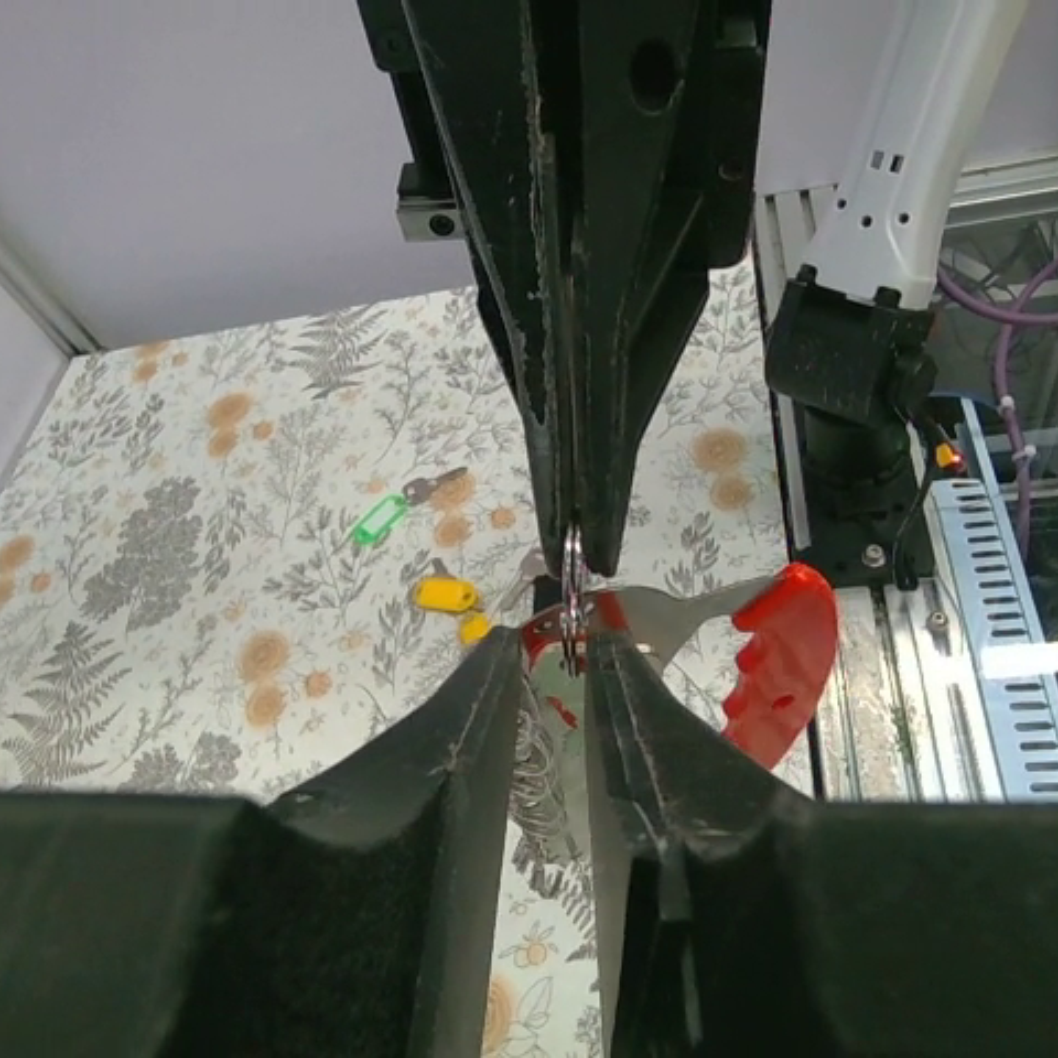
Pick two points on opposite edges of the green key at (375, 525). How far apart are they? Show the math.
Physical size ≈ 4.7 cm
Edge pixels: (358, 542), (402, 499)
Size in the image = sqrt((402 - 358)^2 + (542 - 499)^2) = 62 px
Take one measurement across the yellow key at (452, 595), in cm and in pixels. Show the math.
Physical size ≈ 4.5 cm
Edge pixels: (415, 595), (477, 595)
Size in the image = 477 - 415 = 62 px
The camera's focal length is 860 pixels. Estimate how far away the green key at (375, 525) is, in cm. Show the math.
Depth = focal length * physical size / size in the image = 860 * 4.7 / 62 = 65.2 cm
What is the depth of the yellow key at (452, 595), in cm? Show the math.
Depth = focal length * physical size / size in the image = 860 * 4.5 / 62 = 62.4 cm
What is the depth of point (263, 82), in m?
0.71
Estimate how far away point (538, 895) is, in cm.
46.6
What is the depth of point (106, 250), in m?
0.85
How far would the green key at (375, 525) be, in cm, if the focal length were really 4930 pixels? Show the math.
Depth = focal length * physical size / size in the image = 4930 * 4.7 / 62 = 373.7 cm
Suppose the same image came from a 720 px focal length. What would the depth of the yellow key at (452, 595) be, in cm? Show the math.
Depth = focal length * physical size / size in the image = 720 * 4.5 / 62 = 52.3 cm
